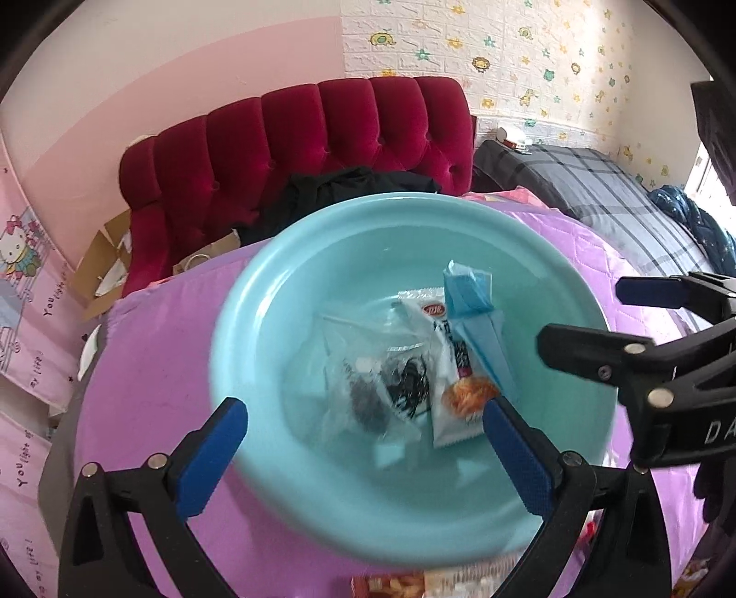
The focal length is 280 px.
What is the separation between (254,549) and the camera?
0.153 m

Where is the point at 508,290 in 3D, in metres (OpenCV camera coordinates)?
(0.133, -0.025, 0.232)

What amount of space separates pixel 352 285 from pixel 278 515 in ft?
0.649

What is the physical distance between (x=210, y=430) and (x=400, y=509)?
123 mm

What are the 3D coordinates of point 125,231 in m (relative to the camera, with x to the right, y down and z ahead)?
(-0.888, -0.327, 0.746)

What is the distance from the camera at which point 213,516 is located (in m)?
0.165

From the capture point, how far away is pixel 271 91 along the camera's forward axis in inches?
26.30

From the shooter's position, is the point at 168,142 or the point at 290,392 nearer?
the point at 290,392

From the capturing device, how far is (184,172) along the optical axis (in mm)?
654

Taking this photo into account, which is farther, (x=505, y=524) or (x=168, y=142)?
(x=168, y=142)

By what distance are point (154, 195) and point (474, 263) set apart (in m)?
0.927

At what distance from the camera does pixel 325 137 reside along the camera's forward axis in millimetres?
742

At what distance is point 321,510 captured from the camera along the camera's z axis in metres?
0.108

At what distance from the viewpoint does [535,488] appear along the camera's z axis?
0.061 meters

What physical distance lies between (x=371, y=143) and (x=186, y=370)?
838mm

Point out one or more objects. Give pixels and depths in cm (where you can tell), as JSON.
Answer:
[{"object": "black coiled cord", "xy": [407, 384]}, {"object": "teal basin", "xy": [258, 322], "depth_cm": 18.7}, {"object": "clear plastic bag", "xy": [354, 368]}, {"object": "white snack packet", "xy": [453, 405], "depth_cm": 20.0}, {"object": "blue face mask", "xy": [479, 322], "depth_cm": 20.3}]

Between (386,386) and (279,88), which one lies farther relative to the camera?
(279,88)

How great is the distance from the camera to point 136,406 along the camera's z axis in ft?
0.704
